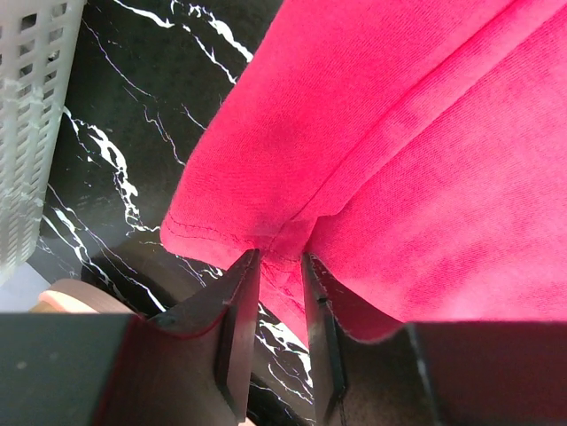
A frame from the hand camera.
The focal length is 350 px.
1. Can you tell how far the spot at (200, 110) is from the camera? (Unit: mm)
142 mm
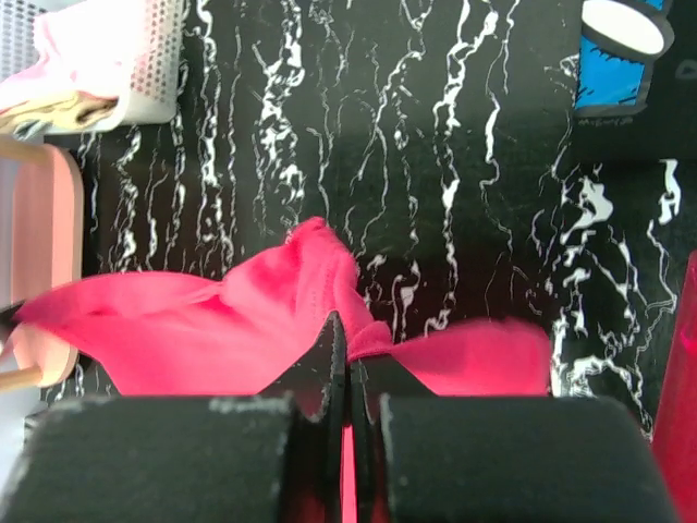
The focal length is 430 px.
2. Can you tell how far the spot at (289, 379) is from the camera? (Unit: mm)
87 mm
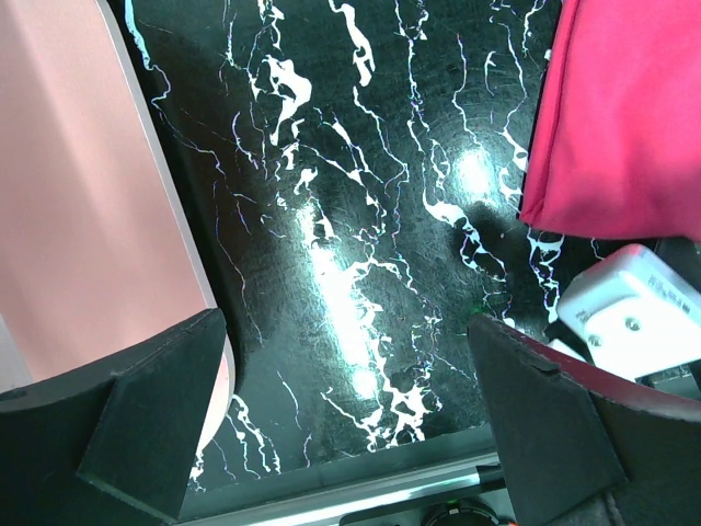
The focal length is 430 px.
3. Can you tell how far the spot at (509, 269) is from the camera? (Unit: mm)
314 mm
